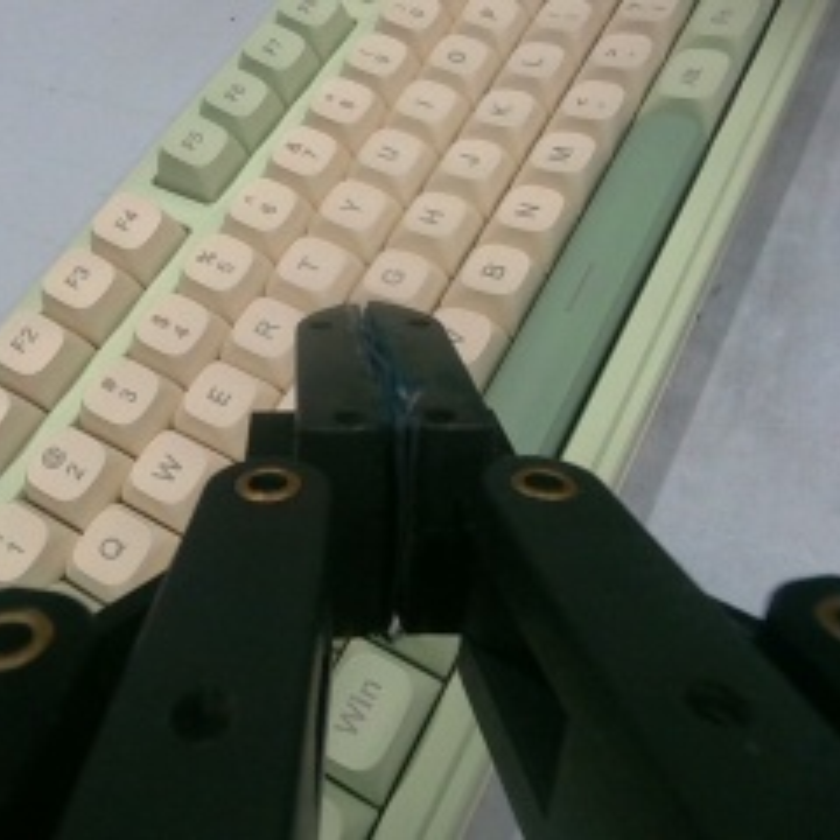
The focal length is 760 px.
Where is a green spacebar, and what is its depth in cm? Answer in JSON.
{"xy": [561, 344], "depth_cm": 15.3}
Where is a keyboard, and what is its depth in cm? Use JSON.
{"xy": [474, 162], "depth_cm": 18.0}
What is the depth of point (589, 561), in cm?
6.5
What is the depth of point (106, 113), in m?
0.268
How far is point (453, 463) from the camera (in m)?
0.081
